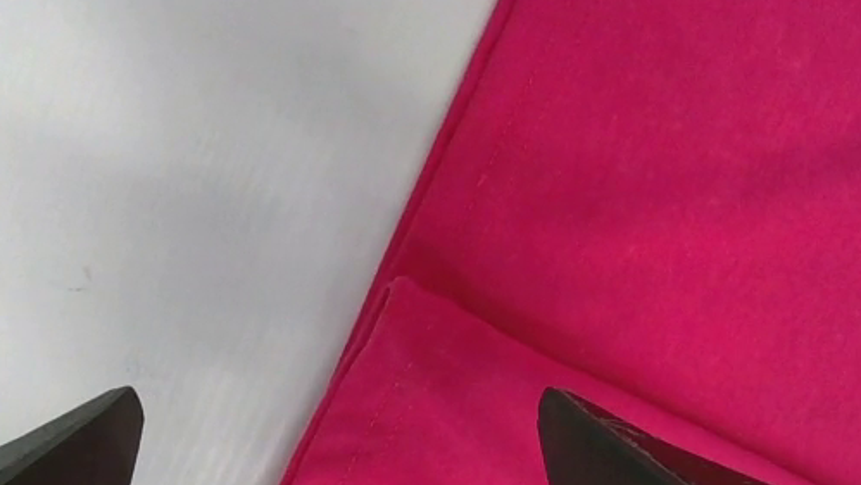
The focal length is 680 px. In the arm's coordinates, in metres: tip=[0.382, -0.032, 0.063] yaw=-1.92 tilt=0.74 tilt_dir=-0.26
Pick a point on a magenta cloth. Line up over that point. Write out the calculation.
Magenta cloth: pixel (644, 228)
Where the gripper would land: (351, 361)
Error right in the picture ≈ 0.081 m
Error up in the picture ≈ 0.039 m
Picture right, in the arm's axes = (cos(yaw), sin(yaw)) = (cos(-1.92), sin(-1.92)) = (-0.342, -0.940)
Picture up, in the arm's axes = (-sin(yaw), cos(yaw)) = (0.940, -0.342)
Move = error right · picture right + error up · picture up = 0.081 · (-0.342, -0.940) + 0.039 · (0.940, -0.342) = (0.009, -0.089) m
New position = tip + move = (0.382, -0.032) + (0.009, -0.089) = (0.391, -0.121) m
Distance to move = √(0.009² + (-0.089)²) = 0.089 m
Lined up already (within 0.02 m)? 0.089 ≥ 0.02, so no
